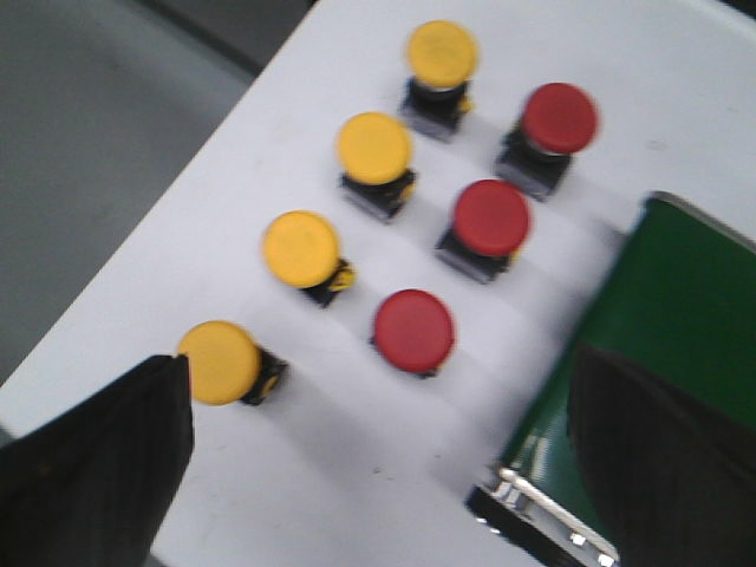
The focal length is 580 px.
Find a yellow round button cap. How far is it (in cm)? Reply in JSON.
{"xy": [300, 241], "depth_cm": 27.6}
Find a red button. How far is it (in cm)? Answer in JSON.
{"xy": [414, 324], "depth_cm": 26.5}
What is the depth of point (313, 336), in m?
0.339
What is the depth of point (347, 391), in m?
0.332
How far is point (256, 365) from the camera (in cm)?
26.5
